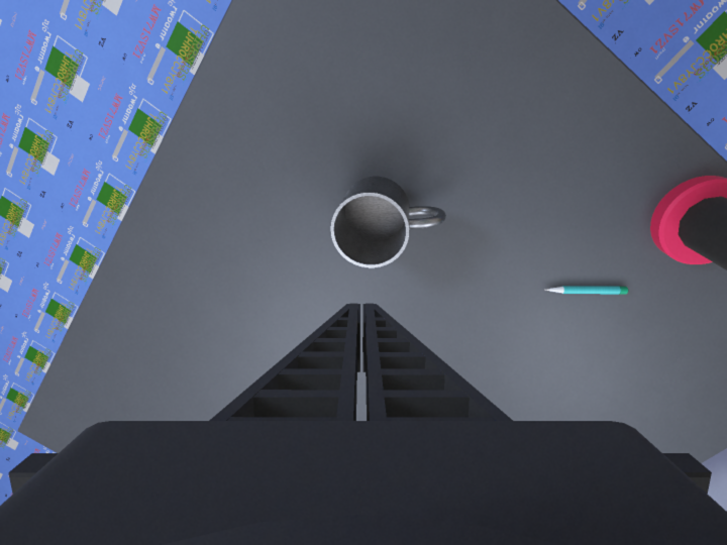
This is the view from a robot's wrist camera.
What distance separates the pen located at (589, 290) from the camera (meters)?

0.475 m or so.

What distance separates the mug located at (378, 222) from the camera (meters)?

0.474 m or so.

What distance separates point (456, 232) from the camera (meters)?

0.473 m or so.

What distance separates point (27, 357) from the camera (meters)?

1.675 m or so.

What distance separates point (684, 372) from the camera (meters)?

0.514 m or so.

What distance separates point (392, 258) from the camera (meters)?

0.411 m or so.

